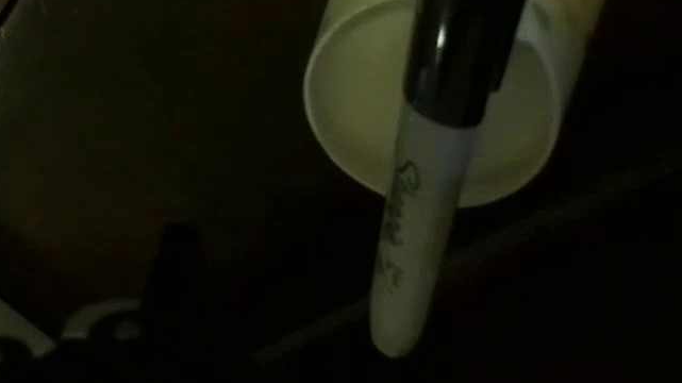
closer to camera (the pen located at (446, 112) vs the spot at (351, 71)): pen located at (446, 112)
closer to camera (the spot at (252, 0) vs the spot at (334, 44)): spot at (334, 44)
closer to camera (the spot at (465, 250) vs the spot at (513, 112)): spot at (513, 112)
